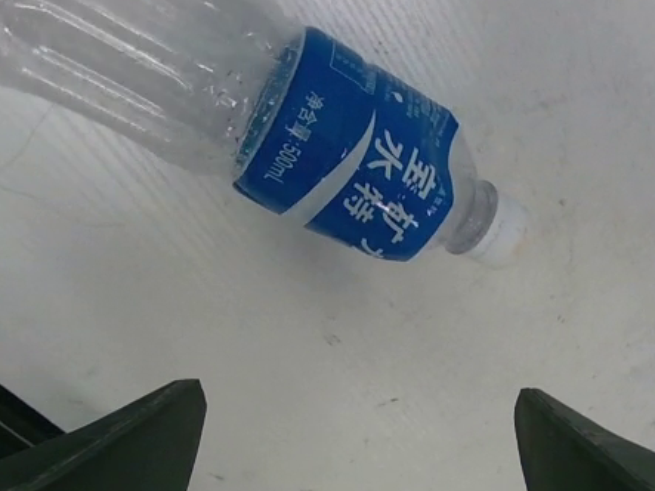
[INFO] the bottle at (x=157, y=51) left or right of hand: Left
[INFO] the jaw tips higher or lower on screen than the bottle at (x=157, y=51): Lower
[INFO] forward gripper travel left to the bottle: 132 millimeters
